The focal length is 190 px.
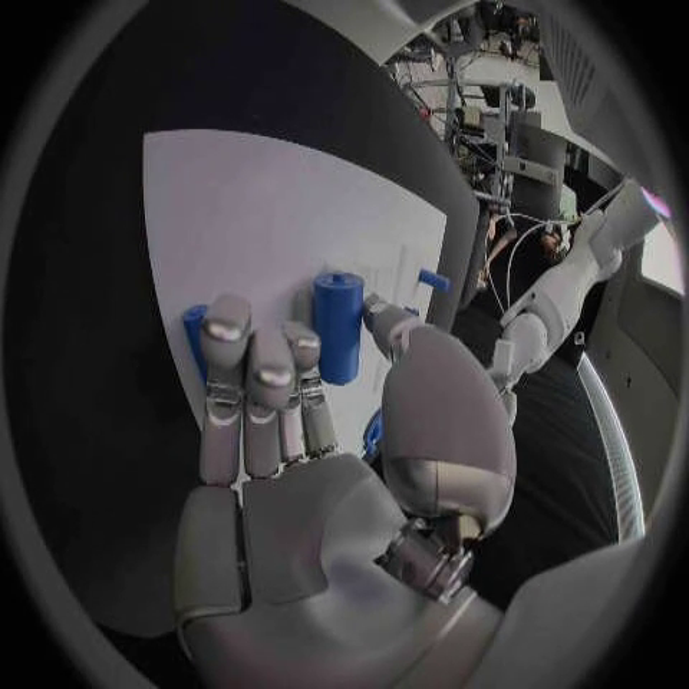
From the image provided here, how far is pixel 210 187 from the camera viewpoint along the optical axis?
7.1cm

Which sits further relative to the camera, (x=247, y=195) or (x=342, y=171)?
(x=342, y=171)

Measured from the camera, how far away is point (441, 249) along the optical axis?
32.0cm

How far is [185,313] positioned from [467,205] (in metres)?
0.570

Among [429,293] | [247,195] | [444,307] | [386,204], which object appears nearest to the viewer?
[247,195]

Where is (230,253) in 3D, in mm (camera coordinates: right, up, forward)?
(-59, 39, 92)

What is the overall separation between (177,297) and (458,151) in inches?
64.77

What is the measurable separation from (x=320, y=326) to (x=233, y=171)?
0.322 ft

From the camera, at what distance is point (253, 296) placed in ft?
0.363

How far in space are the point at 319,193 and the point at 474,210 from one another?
1.950 ft

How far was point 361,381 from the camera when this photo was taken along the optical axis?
0.250 meters

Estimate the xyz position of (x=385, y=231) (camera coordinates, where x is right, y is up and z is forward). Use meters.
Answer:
(0.047, 0.091, 0.181)

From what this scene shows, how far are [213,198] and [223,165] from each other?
0.58 inches

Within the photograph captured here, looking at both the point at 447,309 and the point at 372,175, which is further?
the point at 447,309

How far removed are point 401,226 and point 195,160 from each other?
0.646 feet

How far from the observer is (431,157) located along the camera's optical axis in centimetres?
19.9

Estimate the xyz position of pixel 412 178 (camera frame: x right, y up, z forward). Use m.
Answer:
(0.087, 0.155, 0.187)

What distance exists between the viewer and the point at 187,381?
0.093 metres

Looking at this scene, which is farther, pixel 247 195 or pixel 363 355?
pixel 363 355

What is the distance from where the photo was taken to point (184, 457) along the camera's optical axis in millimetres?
105

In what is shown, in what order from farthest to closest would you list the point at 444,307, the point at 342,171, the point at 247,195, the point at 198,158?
the point at 444,307, the point at 342,171, the point at 247,195, the point at 198,158

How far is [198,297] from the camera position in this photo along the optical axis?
86 millimetres

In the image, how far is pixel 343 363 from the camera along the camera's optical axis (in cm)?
15.0
